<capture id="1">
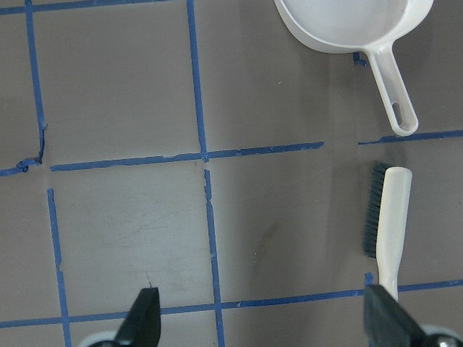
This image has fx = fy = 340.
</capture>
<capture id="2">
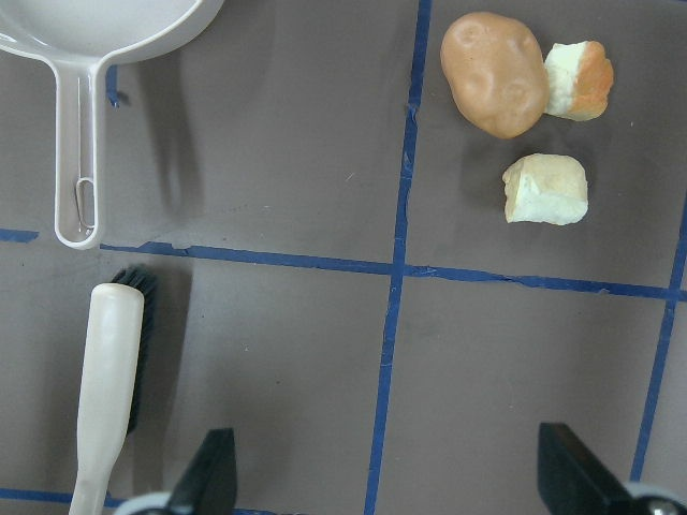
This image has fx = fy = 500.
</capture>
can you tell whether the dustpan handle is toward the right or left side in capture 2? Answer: left
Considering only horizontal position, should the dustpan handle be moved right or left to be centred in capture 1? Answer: left
